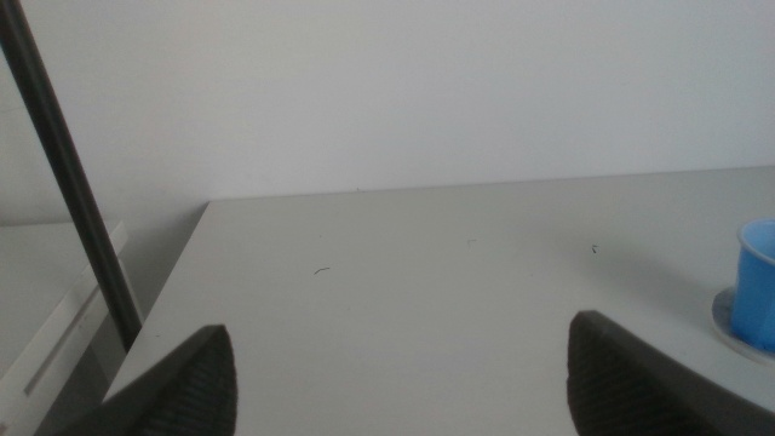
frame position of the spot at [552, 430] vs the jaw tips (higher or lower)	lower
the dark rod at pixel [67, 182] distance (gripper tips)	34.7 cm
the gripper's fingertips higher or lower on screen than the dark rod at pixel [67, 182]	lower
